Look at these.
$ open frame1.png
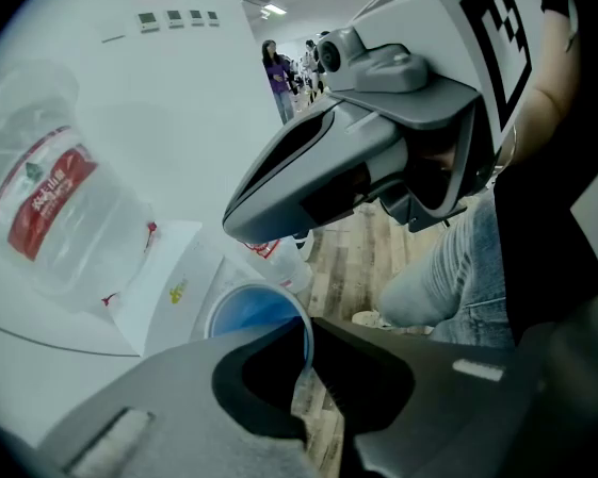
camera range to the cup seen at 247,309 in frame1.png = 0.115 metres
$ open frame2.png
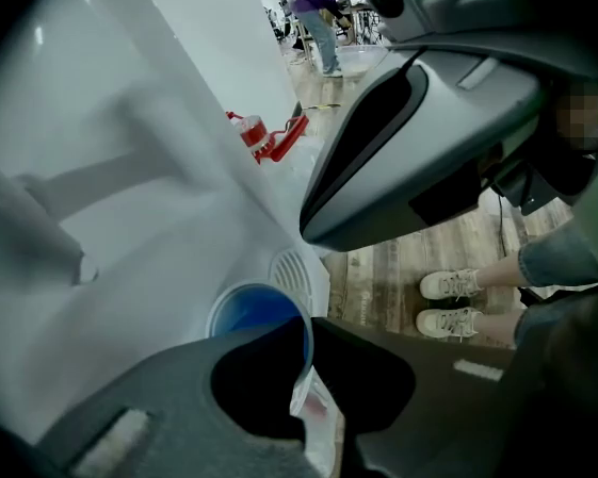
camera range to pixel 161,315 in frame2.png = 0.065 metres
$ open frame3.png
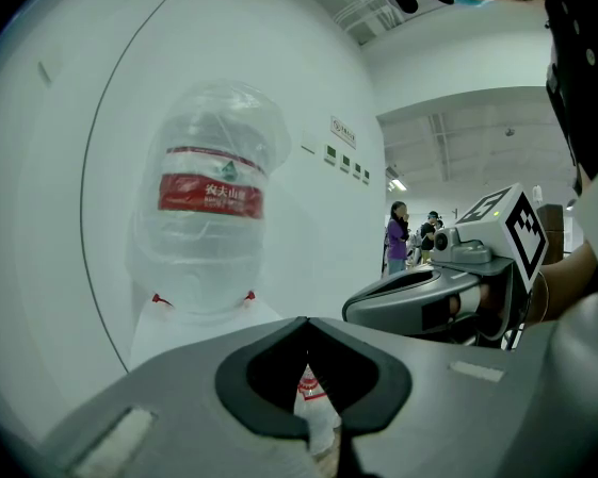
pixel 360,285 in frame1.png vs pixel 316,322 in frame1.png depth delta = 0.876 metres
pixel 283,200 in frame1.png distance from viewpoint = 0.083 metres
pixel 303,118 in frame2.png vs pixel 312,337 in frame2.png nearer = pixel 312,337 in frame2.png
